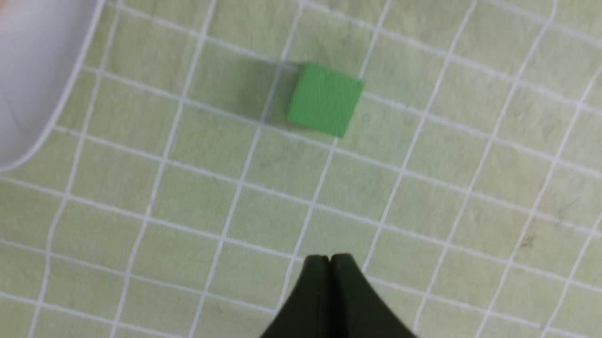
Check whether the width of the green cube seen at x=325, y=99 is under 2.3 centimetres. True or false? False.
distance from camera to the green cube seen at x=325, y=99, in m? Approx. 0.227 metres.
